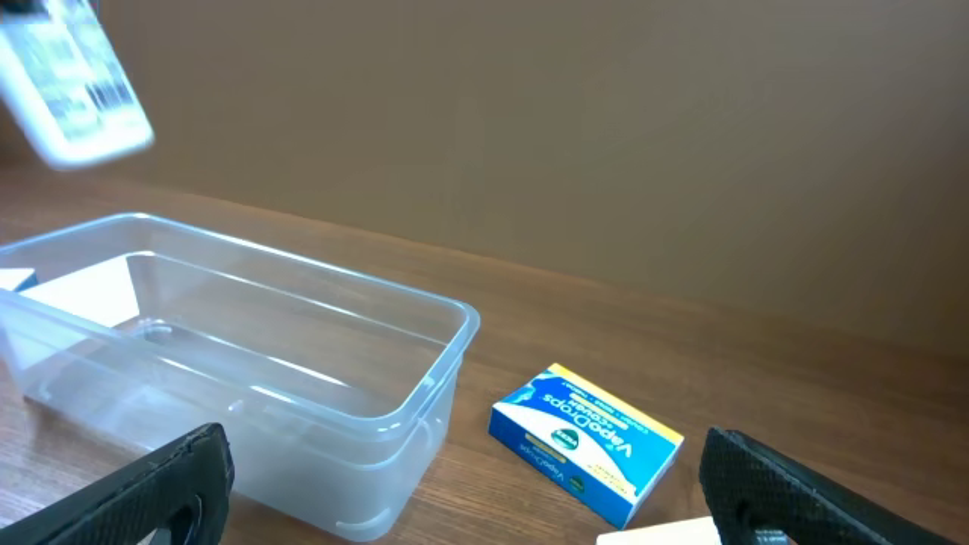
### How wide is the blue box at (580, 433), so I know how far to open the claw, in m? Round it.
0.11

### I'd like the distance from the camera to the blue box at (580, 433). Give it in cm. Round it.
34

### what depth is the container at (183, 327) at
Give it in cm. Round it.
43

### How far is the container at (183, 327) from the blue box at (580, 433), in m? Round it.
0.35

